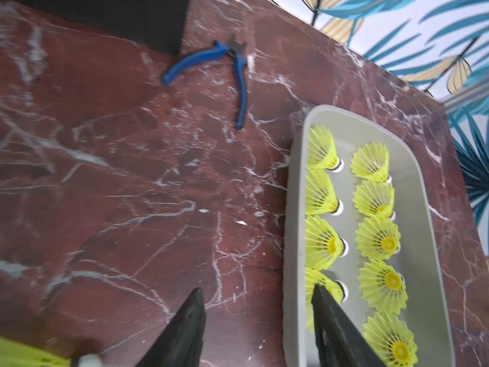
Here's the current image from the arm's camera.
Operator: left/right distance from the fingertips to the neon yellow-green shuttlecock at (382, 281)
Measure in cm.
Robot: 18 right
Operator: left/right distance from the fingertips to the grey tray at (354, 130)
Measure in cm.
Robot: 16 right
Operator: Tool tip moves 8 cm along its heading. Still short of the neon yellow-green shuttlecock at (382, 281) afterwards? Return a boolean.
Robot: true
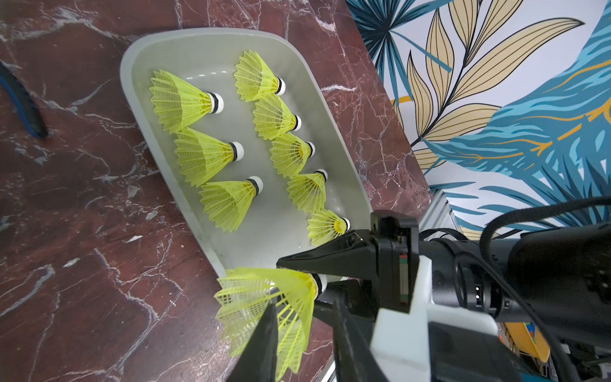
Operator: left/right distance from the fingertips to the neon yellow-green shuttlecock at (257, 82)
Measure in cm.
Robot: 7 left
Operator: left/right distance from the fingertips to the grey tray at (200, 53)
Measure in cm.
Robot: 14 left
Operator: Tool tip moves 40 cm along its heading. Still short of the neon yellow-green shuttlecock at (257, 82) afterwards? Return a boolean.
Robot: false
